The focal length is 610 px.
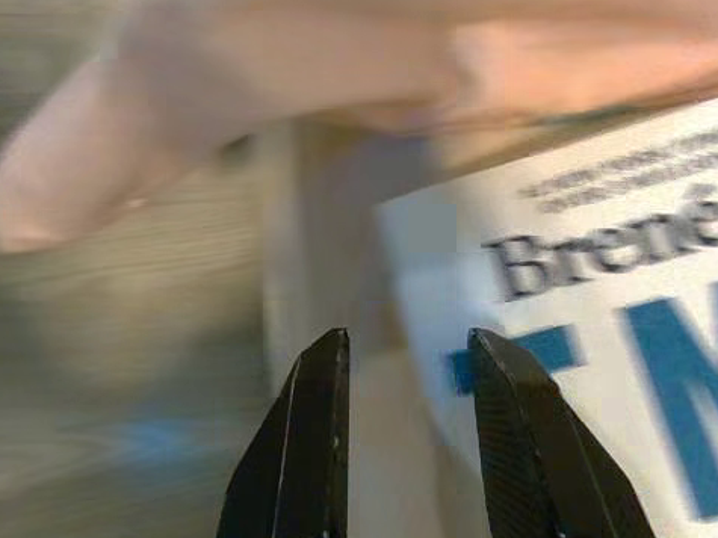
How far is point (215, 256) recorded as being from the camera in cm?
56.7

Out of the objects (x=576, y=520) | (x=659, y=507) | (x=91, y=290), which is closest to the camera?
(x=576, y=520)

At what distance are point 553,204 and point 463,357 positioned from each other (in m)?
0.040

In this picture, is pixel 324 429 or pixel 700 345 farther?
pixel 700 345

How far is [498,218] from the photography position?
14.1cm

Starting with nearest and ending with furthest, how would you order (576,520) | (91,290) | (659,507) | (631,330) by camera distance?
1. (576,520)
2. (659,507)
3. (631,330)
4. (91,290)

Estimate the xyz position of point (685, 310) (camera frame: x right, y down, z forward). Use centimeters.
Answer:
(6.8, 0.9, 12.8)

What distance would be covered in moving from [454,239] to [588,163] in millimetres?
35

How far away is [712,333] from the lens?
0.125 metres

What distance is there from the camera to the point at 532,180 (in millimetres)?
142

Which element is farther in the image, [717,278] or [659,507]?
[717,278]

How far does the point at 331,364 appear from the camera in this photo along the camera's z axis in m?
0.097

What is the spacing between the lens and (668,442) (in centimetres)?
10.9

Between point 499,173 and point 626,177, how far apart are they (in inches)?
1.09

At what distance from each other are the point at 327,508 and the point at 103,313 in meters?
0.519

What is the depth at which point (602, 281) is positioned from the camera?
0.133 meters

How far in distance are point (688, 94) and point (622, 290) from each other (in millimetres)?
43

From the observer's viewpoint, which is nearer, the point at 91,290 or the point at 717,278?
the point at 717,278

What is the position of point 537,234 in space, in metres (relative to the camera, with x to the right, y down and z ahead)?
(0.040, -0.008, 0.139)

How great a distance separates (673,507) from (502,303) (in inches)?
2.01

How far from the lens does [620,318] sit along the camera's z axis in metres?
0.130

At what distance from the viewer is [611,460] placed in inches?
3.10

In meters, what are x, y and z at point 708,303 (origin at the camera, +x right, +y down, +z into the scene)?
(0.073, 0.007, 0.128)
